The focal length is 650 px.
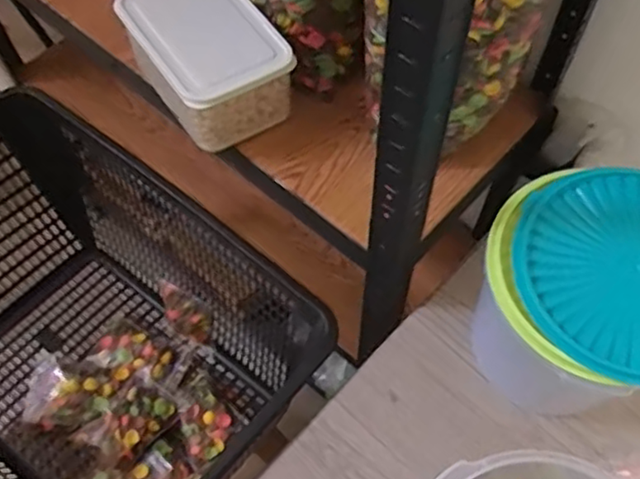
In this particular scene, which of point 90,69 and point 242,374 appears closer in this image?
point 242,374

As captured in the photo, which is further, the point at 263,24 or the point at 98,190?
the point at 98,190

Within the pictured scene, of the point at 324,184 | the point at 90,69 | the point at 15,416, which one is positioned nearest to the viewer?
the point at 324,184

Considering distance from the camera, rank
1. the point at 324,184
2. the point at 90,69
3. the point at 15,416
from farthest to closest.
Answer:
the point at 90,69 > the point at 15,416 > the point at 324,184

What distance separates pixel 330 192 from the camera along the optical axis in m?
0.725

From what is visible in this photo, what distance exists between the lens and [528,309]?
538 millimetres

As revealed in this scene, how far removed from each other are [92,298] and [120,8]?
520mm

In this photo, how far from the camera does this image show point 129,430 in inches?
35.11

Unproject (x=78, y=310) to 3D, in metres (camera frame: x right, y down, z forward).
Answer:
(-0.386, 0.116, 1.070)

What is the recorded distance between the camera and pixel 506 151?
2.440ft

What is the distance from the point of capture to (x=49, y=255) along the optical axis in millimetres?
1048

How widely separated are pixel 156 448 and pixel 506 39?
0.694 metres

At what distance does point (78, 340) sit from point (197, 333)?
203mm

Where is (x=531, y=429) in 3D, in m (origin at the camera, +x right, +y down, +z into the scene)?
(0.225, 0.202, 0.663)

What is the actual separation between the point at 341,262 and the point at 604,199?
1.884 feet

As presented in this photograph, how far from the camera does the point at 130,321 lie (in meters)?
1.045

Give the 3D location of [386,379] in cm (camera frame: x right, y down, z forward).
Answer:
(7.5, 15.6, 71.0)

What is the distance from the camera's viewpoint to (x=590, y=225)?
569 millimetres

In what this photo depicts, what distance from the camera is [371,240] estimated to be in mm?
673

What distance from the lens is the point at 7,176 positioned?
940 millimetres

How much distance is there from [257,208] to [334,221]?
1.588 ft

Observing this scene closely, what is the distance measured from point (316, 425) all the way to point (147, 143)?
742mm

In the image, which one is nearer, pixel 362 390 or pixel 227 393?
pixel 362 390
